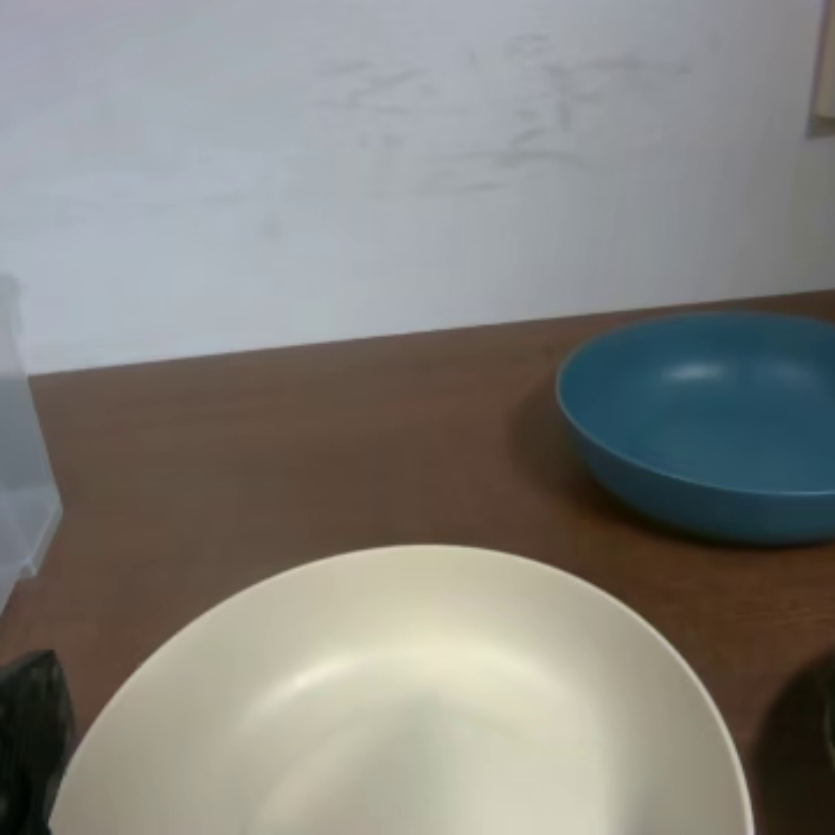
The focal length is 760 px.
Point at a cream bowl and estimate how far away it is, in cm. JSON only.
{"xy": [390, 694], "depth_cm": 29.5}
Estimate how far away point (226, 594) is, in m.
0.368
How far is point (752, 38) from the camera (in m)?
0.541
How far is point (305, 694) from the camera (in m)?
0.291
